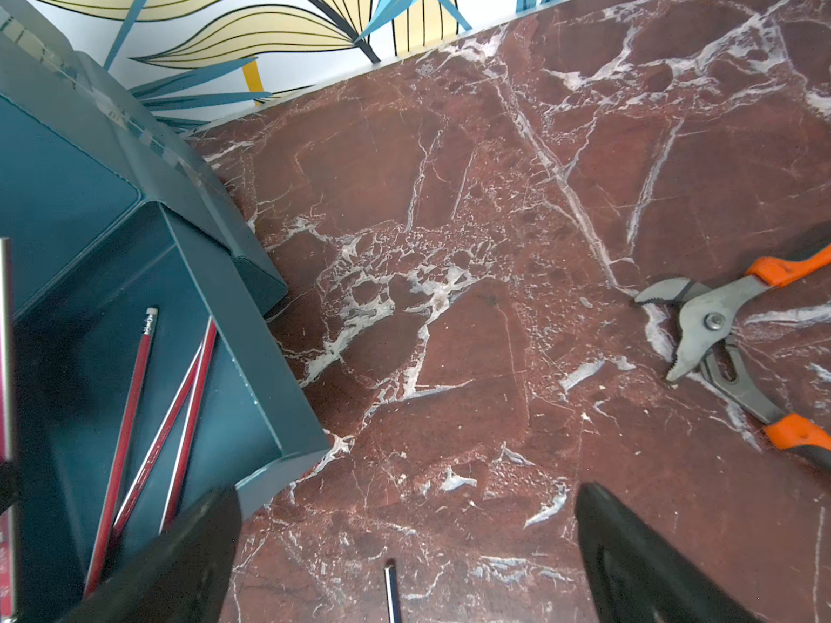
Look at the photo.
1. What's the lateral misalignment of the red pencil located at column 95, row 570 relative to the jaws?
Just about 0.189 metres to the left.
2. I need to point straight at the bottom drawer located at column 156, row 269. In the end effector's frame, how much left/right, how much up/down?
Move the gripper 0.196 metres to the left and 0.021 metres down.
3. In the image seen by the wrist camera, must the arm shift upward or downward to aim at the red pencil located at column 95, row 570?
Go down.
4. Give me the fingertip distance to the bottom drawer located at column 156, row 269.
That's about 0.280 metres.
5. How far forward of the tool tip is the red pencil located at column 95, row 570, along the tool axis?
0.065 metres along the approach axis.
